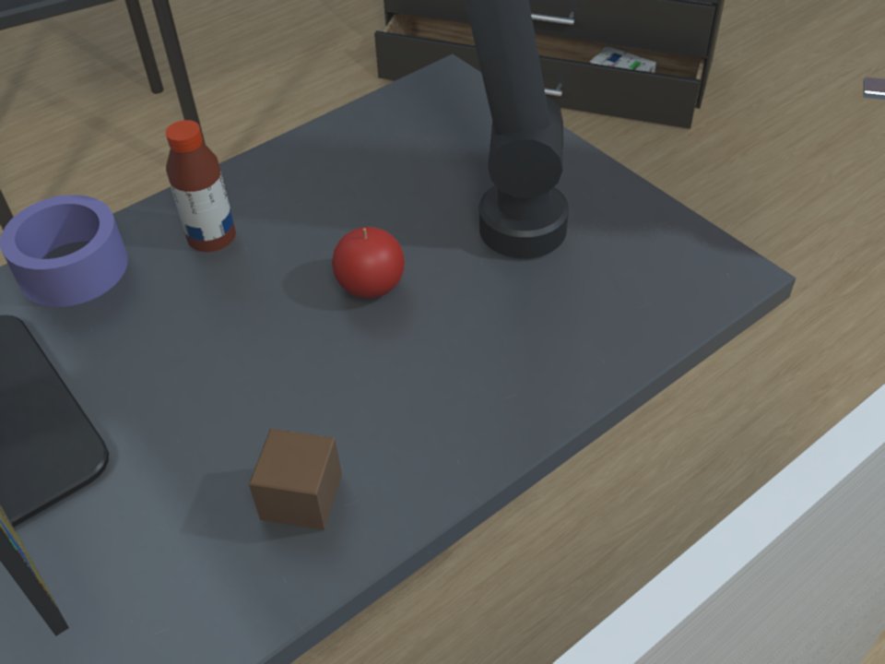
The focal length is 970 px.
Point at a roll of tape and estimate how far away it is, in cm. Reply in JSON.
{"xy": [59, 231], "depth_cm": 93.8}
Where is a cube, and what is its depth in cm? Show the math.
Location: (296, 479)
Edges: (288, 524), (302, 434)
Size in pixels = √((302 - 288)² + (524 - 434)²) = 91 px
Physical size ≈ 6.8 cm
Distance from the camera = focal length · physical size / size in pixels = 970 · 6.8 / 91 = 72.5 cm
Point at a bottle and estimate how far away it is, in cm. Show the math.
Location: (198, 188)
Edges: (179, 121), (216, 250)
Size in pixels = √((216 - 179)² + (250 - 121)²) = 134 px
Physical size ≈ 13.0 cm
Distance from the camera = focal length · physical size / size in pixels = 970 · 13.0 / 134 = 94.1 cm
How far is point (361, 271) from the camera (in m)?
0.85
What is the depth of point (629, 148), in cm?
200.9
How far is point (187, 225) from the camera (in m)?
0.92
